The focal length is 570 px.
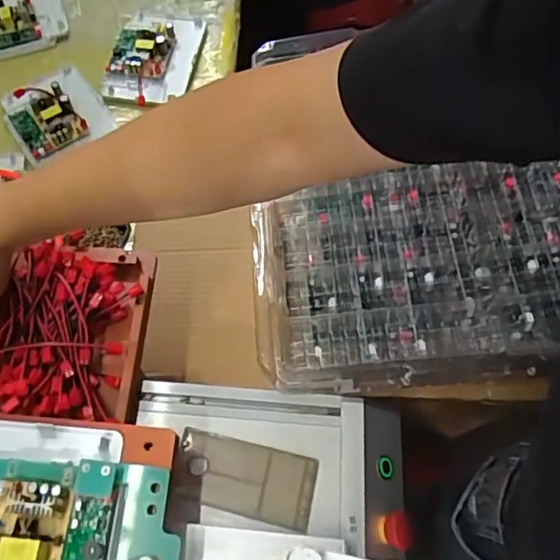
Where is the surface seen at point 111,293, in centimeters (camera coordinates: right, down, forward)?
(-15.9, 1.2, 51.8)

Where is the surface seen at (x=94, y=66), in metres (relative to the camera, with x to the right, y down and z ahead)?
(-0.301, -0.344, 0.885)

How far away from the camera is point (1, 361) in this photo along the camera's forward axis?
0.484 meters

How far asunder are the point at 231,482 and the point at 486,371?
0.231 meters

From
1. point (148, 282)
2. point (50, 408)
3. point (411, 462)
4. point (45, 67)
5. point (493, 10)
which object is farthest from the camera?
point (45, 67)

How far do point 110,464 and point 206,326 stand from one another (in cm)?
25.6

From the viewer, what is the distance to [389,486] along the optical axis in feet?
1.654

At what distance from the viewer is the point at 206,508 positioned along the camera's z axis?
1.553 feet

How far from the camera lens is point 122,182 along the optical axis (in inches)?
15.08

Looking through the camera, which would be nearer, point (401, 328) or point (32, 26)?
point (401, 328)

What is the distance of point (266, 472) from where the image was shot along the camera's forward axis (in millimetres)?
487

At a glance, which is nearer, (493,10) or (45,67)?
(493,10)

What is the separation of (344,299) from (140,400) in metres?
0.209

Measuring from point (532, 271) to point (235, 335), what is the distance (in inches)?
12.44

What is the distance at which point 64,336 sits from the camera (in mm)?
501

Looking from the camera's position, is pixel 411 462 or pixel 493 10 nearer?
pixel 493 10

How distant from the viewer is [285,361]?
507 mm

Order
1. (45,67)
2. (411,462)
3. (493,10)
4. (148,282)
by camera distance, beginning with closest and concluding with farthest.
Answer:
(493,10) → (148,282) → (411,462) → (45,67)

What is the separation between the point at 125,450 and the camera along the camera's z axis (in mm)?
432

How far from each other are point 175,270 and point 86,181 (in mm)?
309

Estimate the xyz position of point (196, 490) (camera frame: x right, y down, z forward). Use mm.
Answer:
(-72, 177, 477)

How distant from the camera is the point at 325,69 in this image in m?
0.335
